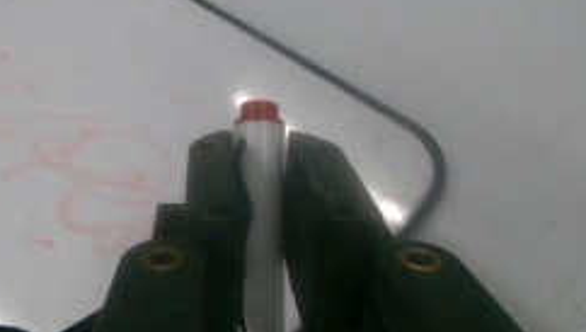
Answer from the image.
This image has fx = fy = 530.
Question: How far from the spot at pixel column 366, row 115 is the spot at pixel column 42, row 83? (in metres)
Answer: Just about 0.122 metres.

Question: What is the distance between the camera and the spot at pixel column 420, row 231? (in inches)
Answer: 6.3 inches from the camera.

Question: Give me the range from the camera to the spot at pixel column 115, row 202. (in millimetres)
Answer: Its depth is about 166 millimetres.

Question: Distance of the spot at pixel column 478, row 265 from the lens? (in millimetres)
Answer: Looks like 154 millimetres.

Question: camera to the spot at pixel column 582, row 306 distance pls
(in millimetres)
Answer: Somewhere near 148 millimetres.

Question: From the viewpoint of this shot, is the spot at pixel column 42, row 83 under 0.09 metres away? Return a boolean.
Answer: False

